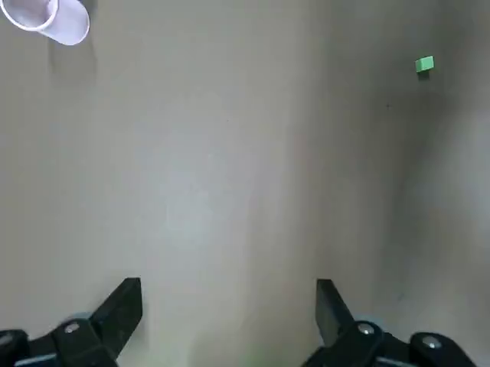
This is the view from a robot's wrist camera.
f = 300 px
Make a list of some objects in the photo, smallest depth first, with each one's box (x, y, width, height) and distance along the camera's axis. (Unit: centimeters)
- white plastic cup: [0, 0, 90, 46], 49.1 cm
- small green cube: [415, 56, 19, 17], 51.6 cm

